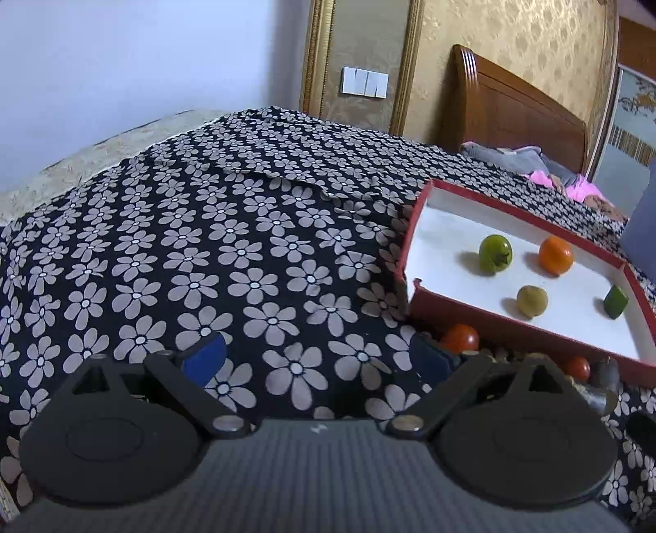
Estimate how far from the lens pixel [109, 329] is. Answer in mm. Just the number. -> 153
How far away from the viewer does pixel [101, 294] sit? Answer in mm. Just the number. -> 170
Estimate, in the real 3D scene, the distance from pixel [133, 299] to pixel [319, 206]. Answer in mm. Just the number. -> 202
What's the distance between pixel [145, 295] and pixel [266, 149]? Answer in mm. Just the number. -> 328
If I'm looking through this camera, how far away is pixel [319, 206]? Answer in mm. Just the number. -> 312
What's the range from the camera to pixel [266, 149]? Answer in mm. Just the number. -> 442
